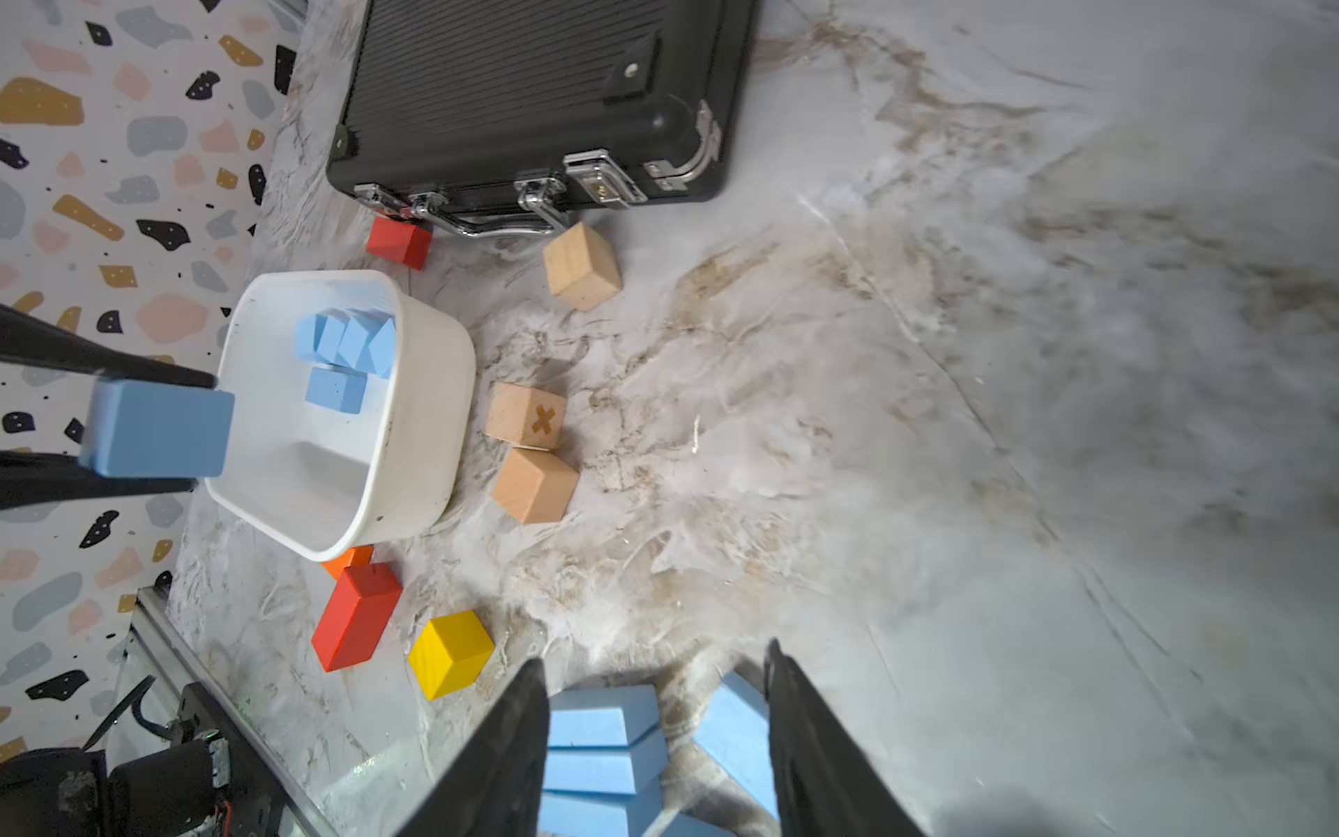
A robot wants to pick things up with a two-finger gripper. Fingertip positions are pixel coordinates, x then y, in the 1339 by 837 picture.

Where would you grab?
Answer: [[559, 317], [637, 260]]

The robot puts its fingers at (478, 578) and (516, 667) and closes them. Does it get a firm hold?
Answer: No

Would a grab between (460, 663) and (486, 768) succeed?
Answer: No

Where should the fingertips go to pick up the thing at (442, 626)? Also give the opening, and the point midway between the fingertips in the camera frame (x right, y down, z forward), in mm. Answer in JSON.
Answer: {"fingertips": [[457, 574], [470, 730]], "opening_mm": 82, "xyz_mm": [-118, 132, 284]}

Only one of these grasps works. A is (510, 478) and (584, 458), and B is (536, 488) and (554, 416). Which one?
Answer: A

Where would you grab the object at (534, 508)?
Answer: [[525, 532], [565, 373]]

